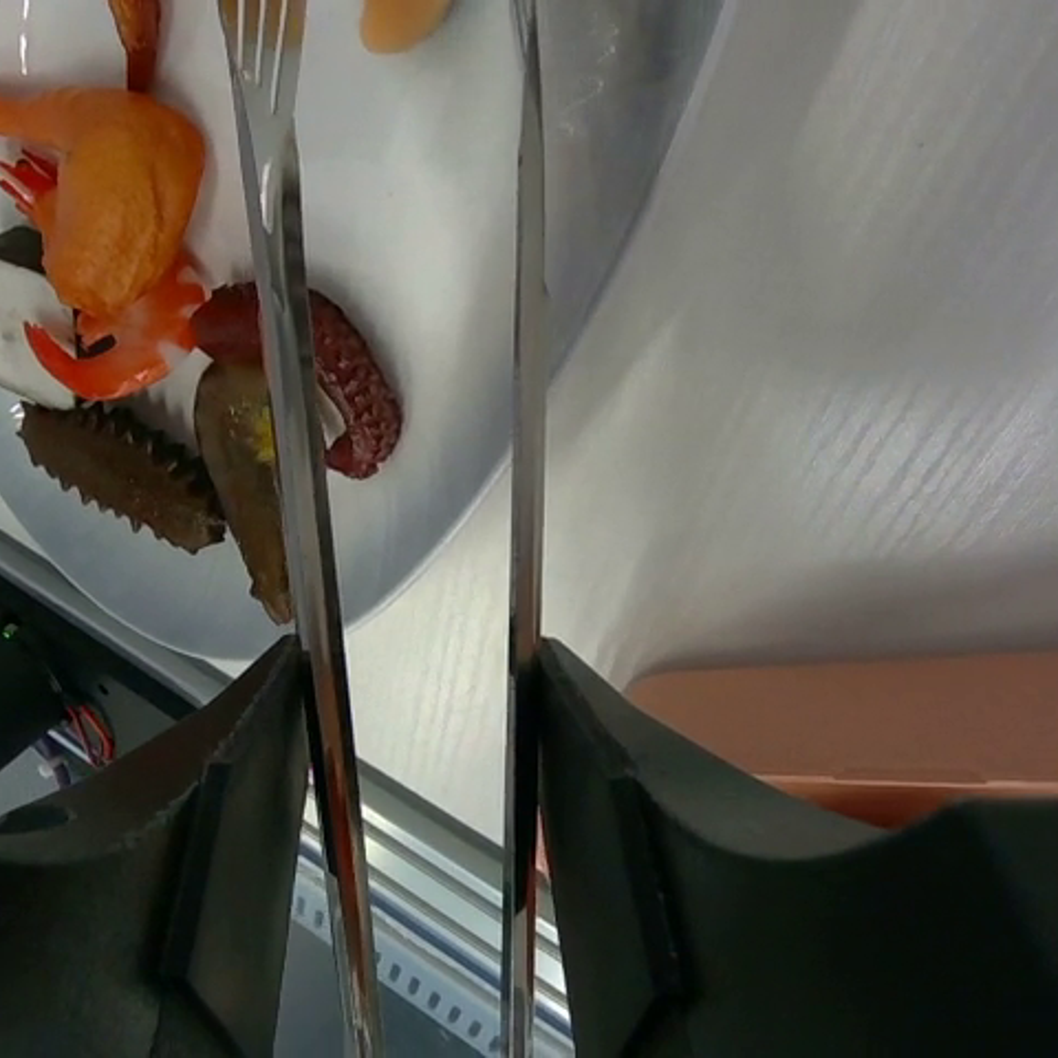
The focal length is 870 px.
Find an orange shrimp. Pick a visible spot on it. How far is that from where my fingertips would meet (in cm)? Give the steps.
Where the fingertips would meet: pixel (419, 651), depth ≈ 14.9 cm
Orange shrimp: pixel (115, 214), depth ≈ 19.7 cm
Forward = object depth - fingertip depth = 19.7 - 14.9 = 4.8 cm
Right of the fingertips ≈ -7.0 cm
Down from the fingertips ≈ -9.4 cm
Distance = √(forward² + right² + down²) = √(4.8² + (-7.0)² + (-9.4)²) = 12.7 cm
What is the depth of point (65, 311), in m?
0.23
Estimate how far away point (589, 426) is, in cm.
19.8
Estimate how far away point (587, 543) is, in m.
0.21
